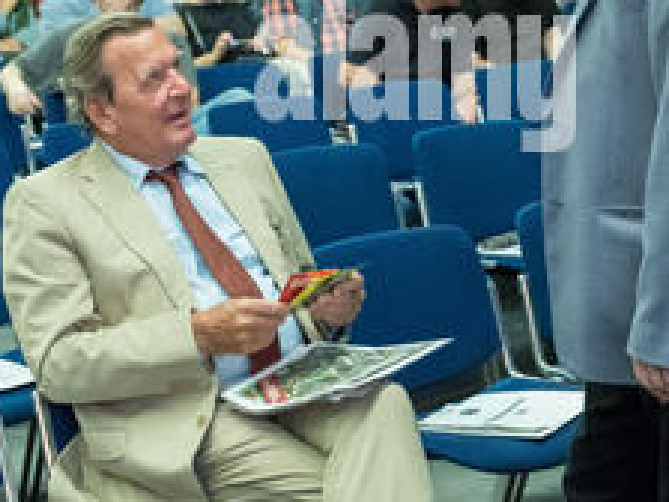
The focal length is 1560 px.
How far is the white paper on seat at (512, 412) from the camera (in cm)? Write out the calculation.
Opposite edges: (427, 415), (580, 415)
True size ≈ 30.0 cm
Apparent size = 580 − 427 = 153 px
Depth = focal length × true size ÷ apparent size = 1560 × 30.0 ÷ 153 = 305.9 cm
